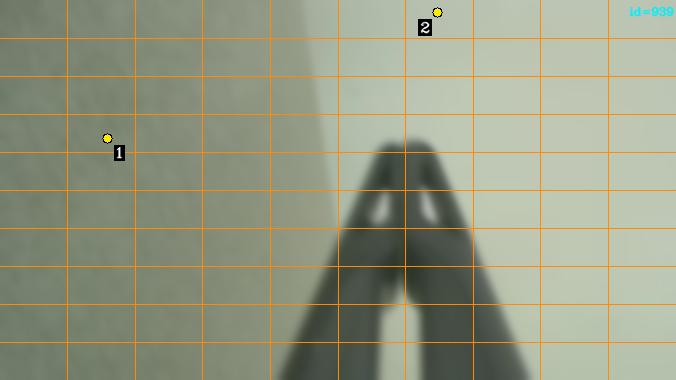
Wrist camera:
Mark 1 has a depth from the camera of 0.214 m.
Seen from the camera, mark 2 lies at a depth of 0.504 m.
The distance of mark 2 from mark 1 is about 0.387 m.
